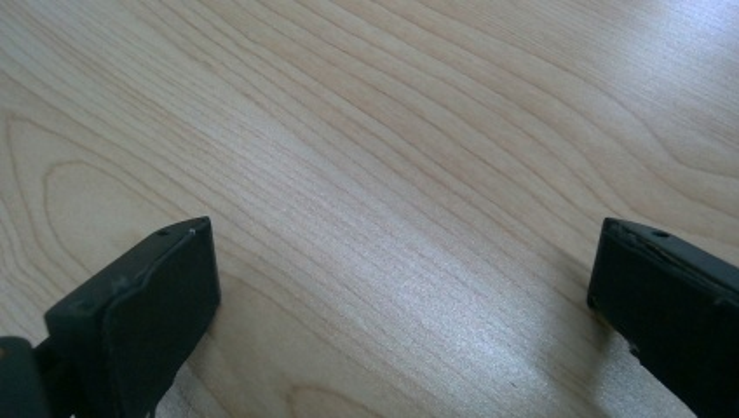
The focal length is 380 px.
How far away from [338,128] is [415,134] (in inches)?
0.96

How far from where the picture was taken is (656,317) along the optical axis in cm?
6.8

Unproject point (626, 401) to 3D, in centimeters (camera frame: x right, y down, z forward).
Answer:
(5.9, 4.4, 8.6)

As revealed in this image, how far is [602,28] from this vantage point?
14.1 centimetres

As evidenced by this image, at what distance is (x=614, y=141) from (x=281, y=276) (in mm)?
109

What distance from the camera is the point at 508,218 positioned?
0.107m

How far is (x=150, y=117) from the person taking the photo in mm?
123

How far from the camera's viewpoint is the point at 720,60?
0.133 m

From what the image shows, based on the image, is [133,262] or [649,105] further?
[649,105]

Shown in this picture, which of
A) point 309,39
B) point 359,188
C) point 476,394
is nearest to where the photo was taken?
point 476,394

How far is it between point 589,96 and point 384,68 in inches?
2.76

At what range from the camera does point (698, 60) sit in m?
0.133

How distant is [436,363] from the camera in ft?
0.296

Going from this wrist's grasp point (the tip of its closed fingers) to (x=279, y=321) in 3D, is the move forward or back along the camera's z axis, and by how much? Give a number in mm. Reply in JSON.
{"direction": "back", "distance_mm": 18}

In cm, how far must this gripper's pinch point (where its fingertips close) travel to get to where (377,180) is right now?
1.6

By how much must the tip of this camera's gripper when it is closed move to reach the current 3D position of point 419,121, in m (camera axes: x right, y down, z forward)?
(0.007, -0.035, 0.010)

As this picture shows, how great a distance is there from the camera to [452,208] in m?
0.108

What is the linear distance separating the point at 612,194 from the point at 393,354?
0.079 metres

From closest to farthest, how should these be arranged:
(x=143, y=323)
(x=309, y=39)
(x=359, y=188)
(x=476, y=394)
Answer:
(x=143, y=323), (x=476, y=394), (x=359, y=188), (x=309, y=39)

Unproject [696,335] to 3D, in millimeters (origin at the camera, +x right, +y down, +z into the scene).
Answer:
(53, 20, 61)

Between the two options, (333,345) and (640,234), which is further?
(333,345)

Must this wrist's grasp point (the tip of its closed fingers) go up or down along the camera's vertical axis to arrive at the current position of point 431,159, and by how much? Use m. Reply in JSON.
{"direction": "up", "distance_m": 0.022}

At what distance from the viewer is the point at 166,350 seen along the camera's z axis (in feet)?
0.217

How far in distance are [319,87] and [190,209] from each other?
5.7 cm

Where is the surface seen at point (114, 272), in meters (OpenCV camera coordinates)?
(-0.041, 0.010, 0.061)

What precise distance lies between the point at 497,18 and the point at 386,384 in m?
0.134

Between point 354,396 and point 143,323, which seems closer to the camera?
point 143,323
